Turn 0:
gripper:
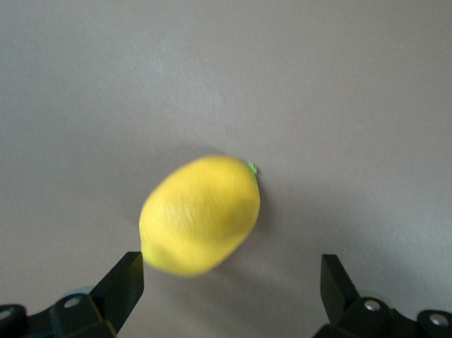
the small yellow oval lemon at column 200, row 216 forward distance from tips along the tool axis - 1.7 cm
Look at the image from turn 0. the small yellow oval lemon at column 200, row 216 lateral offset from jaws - left by 2.0 cm
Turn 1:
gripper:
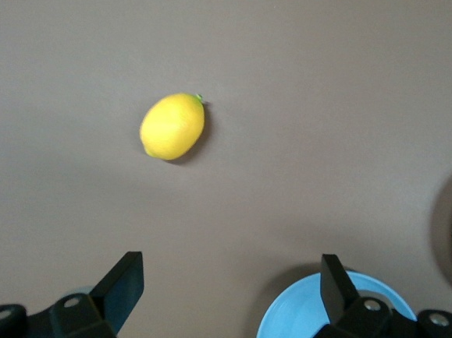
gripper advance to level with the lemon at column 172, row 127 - 18.1 cm
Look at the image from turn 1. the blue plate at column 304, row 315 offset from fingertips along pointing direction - 19.3 cm
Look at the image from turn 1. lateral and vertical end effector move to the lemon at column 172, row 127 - left by 7.8 cm / up by 7.7 cm
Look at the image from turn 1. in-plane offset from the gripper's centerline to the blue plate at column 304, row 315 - right by 7.5 cm / down by 15.3 cm
